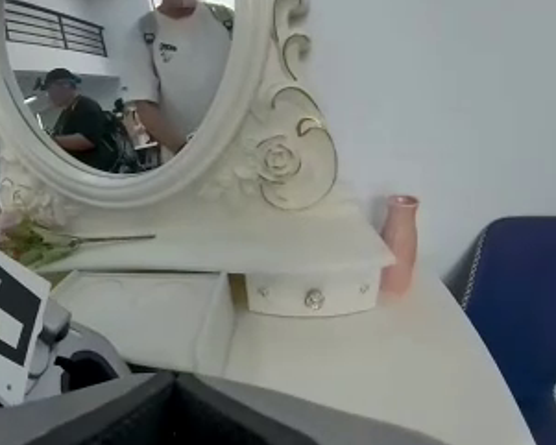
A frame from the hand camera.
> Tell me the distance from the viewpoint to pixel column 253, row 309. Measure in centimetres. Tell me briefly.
Along the camera's viewing axis, pixel column 253, row 309 is 37.4 cm out.
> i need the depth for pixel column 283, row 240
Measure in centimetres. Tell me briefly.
Pixel column 283, row 240 sits 39.5 cm from the camera.
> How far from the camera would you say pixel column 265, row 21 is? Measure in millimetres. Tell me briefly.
Pixel column 265, row 21 lies at roughly 327 mm from the camera.
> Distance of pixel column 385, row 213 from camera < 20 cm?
No
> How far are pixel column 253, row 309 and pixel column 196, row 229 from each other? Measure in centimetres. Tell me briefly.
As the crow flies, pixel column 253, row 309 to pixel column 196, row 229 is 15.8 cm.
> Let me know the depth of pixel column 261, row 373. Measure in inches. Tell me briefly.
The range from the camera to pixel column 261, row 373 is 11.5 in.
